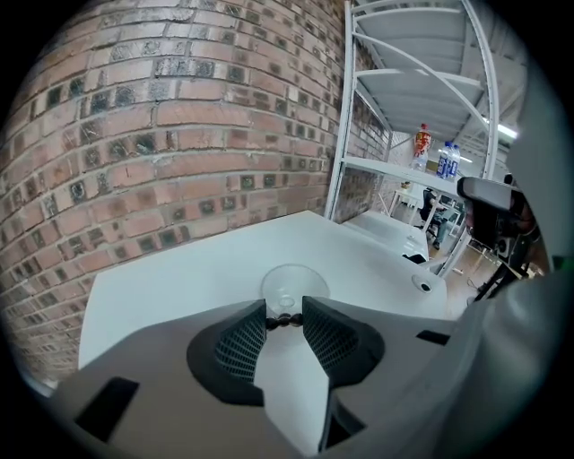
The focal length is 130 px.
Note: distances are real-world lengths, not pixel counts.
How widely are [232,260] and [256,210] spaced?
0.203 m

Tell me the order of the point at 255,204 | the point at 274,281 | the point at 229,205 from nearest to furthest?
1. the point at 274,281
2. the point at 229,205
3. the point at 255,204

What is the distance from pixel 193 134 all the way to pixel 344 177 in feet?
2.550

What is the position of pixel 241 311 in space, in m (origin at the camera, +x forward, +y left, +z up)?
(0.084, 0.032, -0.058)

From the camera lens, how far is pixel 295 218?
54.4 centimetres

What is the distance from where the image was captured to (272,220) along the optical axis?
512mm

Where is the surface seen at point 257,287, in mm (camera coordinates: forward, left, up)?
(255, 59, -118)

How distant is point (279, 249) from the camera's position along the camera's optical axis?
0.365 meters

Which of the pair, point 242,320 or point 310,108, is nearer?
point 242,320

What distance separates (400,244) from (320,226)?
70.6 centimetres

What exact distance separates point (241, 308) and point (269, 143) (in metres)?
0.435

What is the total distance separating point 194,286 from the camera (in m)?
0.231

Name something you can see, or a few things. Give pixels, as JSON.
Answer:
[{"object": "thin dark spoon handle", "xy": [285, 320]}, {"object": "clear plastic cup", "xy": [293, 285]}]

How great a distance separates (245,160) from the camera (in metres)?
0.357

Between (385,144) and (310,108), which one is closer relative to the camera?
(310,108)

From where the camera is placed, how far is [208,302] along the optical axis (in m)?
0.208

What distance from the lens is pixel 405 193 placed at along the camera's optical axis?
104.38 inches

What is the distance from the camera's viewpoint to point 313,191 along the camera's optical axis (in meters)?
0.616
